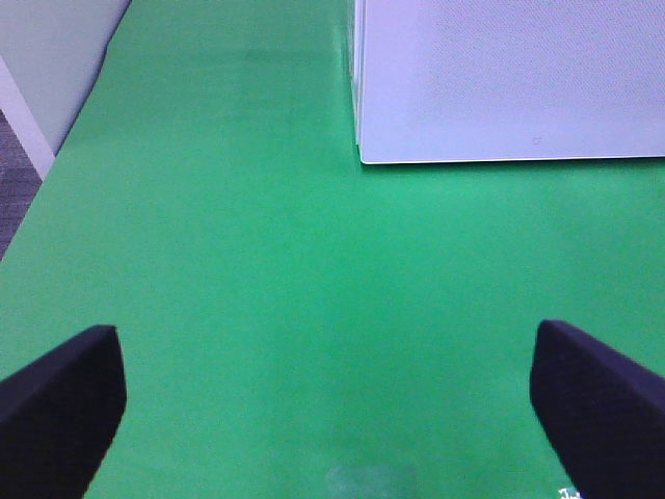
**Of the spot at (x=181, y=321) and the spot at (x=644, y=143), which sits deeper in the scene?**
The spot at (x=644, y=143).

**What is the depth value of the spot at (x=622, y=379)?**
0.090 m.

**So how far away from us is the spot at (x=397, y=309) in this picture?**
0.413 m.

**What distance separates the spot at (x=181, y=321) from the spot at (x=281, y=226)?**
0.126 m.

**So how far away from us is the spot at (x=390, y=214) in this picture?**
0.486 m.

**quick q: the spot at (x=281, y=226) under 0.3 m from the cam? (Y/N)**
N.

